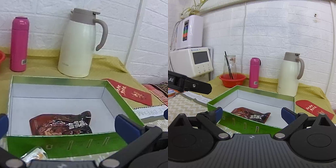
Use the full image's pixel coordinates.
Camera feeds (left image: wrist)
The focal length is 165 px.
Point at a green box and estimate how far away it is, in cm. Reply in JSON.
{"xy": [67, 144], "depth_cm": 27.1}
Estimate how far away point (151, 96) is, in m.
0.583
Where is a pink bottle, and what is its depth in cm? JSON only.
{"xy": [20, 44], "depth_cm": 55.4}
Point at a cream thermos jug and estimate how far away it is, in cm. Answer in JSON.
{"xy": [79, 46], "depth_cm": 58.7}
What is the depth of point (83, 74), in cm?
64.3
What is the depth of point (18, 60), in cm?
57.7
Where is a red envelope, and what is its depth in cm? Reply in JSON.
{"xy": [133, 93], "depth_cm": 58.0}
